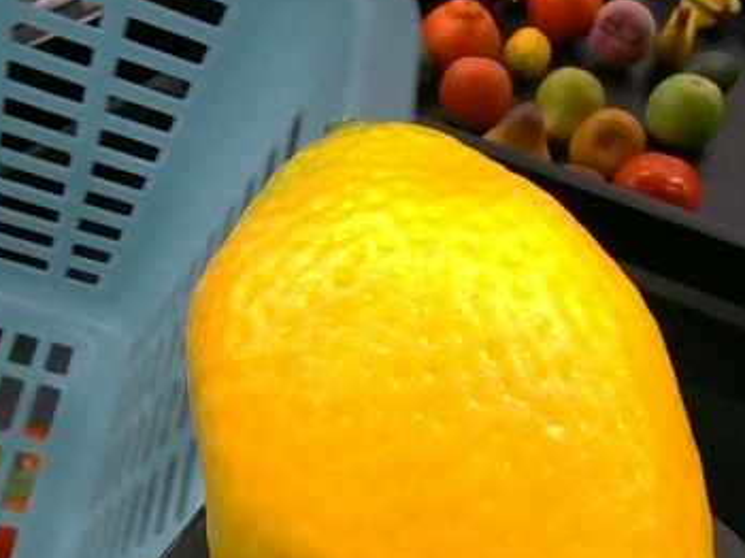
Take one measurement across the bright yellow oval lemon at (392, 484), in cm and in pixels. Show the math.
Actual span ≈ 4.4 cm
Edge pixels: (205, 505), (696, 451)
Apparent span = √((696 − 205)² + (505 − 451)²) = 494 px
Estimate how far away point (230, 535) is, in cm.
7.1
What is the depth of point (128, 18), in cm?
24.0
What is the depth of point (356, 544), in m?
0.065
